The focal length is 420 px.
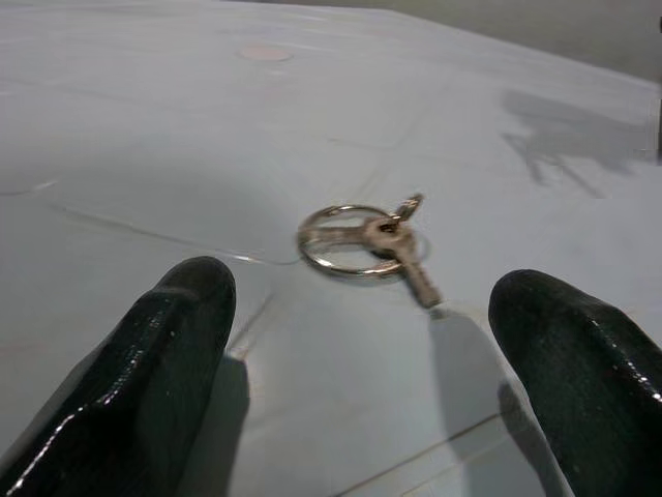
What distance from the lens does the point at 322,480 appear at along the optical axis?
82 millimetres

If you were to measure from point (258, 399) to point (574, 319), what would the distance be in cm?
6.7

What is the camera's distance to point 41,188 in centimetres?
15.3

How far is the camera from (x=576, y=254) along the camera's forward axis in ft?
0.51

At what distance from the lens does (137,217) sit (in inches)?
5.70

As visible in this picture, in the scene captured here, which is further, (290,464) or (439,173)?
(439,173)

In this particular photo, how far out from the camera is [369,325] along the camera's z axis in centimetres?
11.7

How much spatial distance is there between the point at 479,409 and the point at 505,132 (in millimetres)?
209

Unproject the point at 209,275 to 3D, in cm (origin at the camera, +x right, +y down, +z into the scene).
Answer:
(-2.8, 0.6, 9.3)

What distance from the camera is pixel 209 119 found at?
0.22 meters

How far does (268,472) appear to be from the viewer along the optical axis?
82mm

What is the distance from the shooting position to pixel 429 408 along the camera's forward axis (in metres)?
0.10

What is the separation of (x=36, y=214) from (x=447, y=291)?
13.8 cm

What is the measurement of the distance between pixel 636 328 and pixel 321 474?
0.205 ft

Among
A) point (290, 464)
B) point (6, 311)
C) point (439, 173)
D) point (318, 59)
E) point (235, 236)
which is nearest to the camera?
point (290, 464)

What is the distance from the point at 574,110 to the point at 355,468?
33.2 cm

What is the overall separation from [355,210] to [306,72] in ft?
0.68

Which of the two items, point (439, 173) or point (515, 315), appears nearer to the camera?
point (515, 315)

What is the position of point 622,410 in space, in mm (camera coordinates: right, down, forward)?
(42, 24, 61)

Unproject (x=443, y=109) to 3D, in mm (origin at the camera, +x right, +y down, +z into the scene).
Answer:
(73, -94, 285)

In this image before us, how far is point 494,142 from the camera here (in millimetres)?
243

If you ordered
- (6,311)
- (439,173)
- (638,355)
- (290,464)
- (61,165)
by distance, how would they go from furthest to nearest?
(439,173), (61,165), (6,311), (290,464), (638,355)

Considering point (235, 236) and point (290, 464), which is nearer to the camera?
point (290, 464)
